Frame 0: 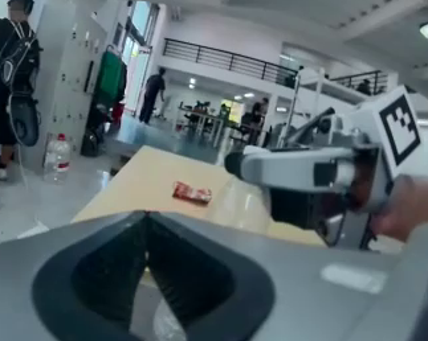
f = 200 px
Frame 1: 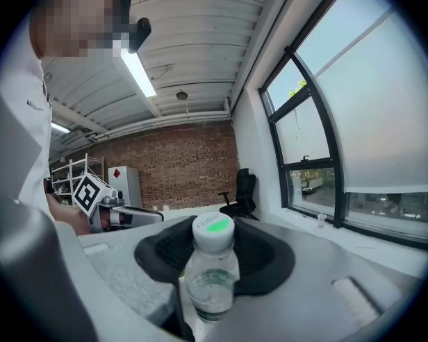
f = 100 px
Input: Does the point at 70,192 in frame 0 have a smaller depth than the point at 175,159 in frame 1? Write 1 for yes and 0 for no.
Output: 1
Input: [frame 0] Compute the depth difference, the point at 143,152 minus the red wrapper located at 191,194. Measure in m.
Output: 0.39
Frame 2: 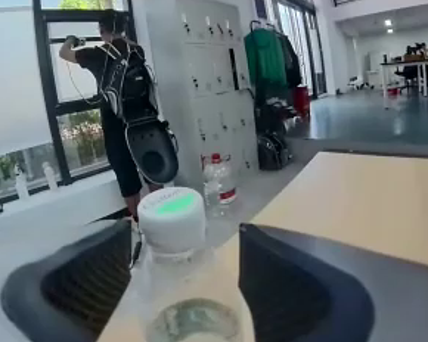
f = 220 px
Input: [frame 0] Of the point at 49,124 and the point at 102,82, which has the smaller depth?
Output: point at 49,124
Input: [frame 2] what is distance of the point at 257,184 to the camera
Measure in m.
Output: 2.20
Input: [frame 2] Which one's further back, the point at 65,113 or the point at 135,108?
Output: point at 65,113
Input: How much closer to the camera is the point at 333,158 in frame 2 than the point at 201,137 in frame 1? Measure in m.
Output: 1.82
